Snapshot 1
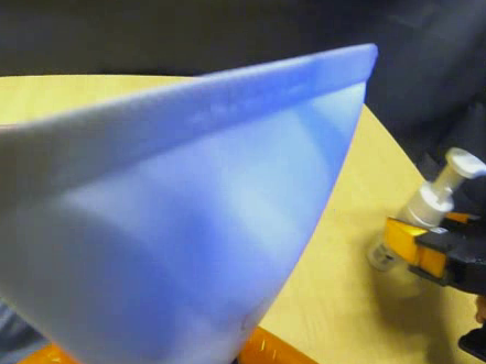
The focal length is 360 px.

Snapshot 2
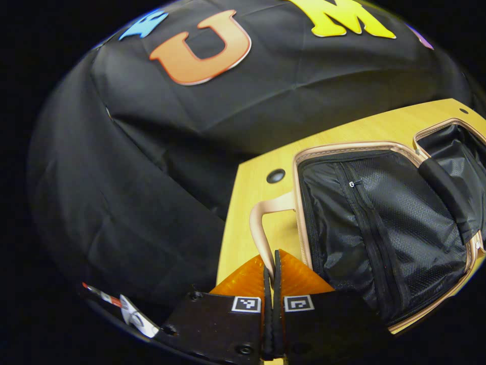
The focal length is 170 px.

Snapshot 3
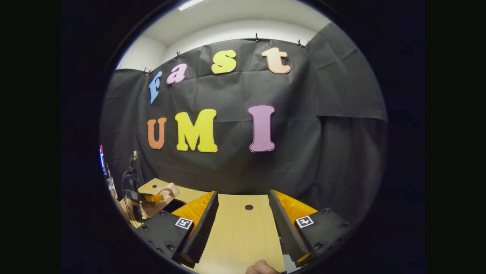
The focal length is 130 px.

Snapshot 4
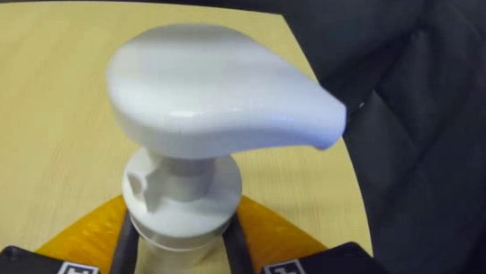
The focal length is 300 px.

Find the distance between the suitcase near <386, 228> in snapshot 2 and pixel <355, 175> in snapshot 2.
10.2 centimeters
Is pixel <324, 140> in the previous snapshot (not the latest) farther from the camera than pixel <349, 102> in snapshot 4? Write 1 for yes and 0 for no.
0
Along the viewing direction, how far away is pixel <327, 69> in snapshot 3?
52.0 centimeters
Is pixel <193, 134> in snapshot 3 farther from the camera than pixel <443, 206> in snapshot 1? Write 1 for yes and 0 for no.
1
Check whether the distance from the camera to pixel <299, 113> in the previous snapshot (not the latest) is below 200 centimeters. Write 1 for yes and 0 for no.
1
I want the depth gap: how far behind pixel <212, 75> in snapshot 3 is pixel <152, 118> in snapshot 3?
14.9 centimeters
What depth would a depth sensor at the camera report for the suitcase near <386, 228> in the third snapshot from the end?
13.0 centimeters
